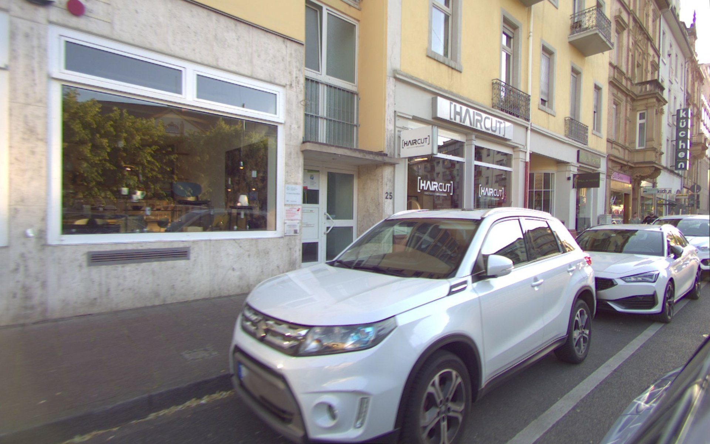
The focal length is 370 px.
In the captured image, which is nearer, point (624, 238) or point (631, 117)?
point (624, 238)

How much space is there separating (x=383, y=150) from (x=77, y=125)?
991 centimetres

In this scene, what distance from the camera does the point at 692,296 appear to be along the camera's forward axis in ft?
23.6

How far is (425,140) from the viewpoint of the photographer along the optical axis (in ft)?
26.0

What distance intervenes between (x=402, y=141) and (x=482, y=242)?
5.93 m

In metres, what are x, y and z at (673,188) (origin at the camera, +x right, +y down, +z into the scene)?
(22.78, -1.97, 25.86)

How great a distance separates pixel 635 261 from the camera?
5572mm

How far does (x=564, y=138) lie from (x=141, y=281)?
15573 millimetres

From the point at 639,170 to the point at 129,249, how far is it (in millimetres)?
25998

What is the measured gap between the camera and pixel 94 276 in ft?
15.7

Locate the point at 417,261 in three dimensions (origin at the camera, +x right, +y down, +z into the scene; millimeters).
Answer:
(802, 496, 4382)

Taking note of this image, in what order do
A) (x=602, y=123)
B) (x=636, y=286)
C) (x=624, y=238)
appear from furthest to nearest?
(x=602, y=123)
(x=624, y=238)
(x=636, y=286)

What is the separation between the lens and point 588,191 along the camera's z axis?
1830 cm

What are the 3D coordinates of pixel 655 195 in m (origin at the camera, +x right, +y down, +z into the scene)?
(21.39, -1.49, 25.71)

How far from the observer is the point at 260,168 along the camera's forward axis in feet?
24.3

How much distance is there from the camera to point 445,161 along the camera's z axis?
16639mm

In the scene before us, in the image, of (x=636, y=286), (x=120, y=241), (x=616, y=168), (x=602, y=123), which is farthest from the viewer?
(x=616, y=168)

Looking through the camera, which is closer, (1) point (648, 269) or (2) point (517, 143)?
(1) point (648, 269)

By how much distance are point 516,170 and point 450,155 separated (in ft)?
12.6

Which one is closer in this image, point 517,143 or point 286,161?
point 286,161

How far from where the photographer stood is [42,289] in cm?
444

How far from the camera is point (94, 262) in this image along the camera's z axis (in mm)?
4761

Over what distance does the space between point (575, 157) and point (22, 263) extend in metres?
17.9
